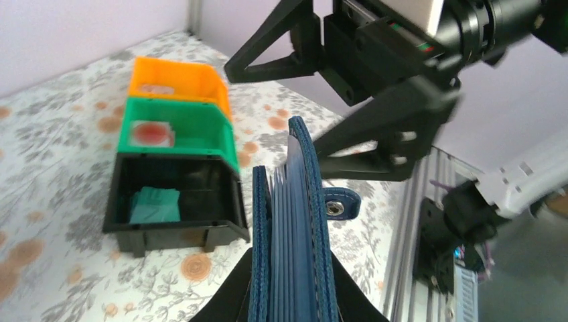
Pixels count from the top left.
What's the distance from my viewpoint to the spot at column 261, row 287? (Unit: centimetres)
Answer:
6.5
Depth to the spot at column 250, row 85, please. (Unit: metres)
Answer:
0.718
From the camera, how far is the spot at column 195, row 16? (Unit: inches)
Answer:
32.0
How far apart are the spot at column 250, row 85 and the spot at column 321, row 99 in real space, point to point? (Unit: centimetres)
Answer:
18.9
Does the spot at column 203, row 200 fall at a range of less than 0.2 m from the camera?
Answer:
No.
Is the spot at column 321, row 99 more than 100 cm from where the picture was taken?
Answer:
No.
